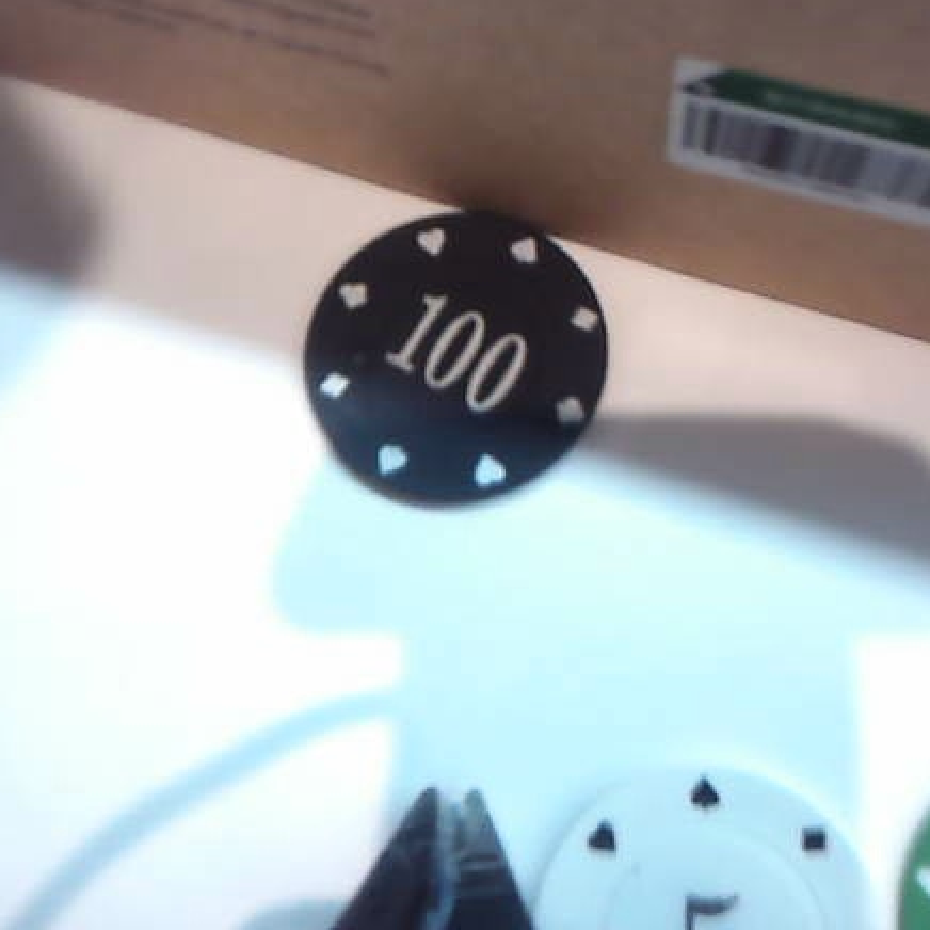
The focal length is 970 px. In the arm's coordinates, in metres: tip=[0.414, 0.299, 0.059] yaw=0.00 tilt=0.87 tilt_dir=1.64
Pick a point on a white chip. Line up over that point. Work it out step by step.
White chip: at (653, 856)
Going straight down, the gripper lands at: (476, 785)
Error right in the picture ≈ 0.020 m
Error up in the picture ≈ -0.007 m
Picture right, in the arm's axes = (cos(yaw), sin(yaw)) = (cos(0.00), sin(0.00)) = (1.000, 0.000)
Picture up, in the arm's axes = (-sin(yaw), cos(yaw)) = (0.000, 1.000)
Move = error right × picture right + error up × picture up = 0.020 × (1.000, 0.000) + (-0.007) × (0.000, 1.000) = (0.020, -0.007) m
Target = tip + move = (0.414, 0.299) + (0.020, -0.007) = (0.434, 0.292) m
Distance to move = √(0.020² + (-0.007)²) = 0.021 m
Lined up already (within 0.02 m)? 0.021 ≥ 0.02, so no
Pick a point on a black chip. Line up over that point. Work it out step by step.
Black chip: at (455, 342)
Going straight down, the gripper lands at: (476, 785)
Error right in the picture ≈ -0.005 m
Error up in the picture ≈ 0.053 m
Picture right, in the arm's axes = (cos(yaw), sin(yaw)) = (cos(0.00), sin(0.00)) = (1.000, 0.000)
Picture up, in the arm's axes = (-sin(yaw), cos(yaw)) = (0.000, 1.000)
Move = error right × picture right + error up × picture up = -0.005 × (1.000, 0.000) + 0.053 × (0.000, 1.000) = (-0.005, 0.053) m
Target = tip + move = (0.414, 0.299) + (-0.005, 0.053) = (0.409, 0.352) m
Distance to move = √((-0.005)² + 0.053²) = 0.053 m
Lined up already (within 0.02 m)? 0.053 ≥ 0.02, so no
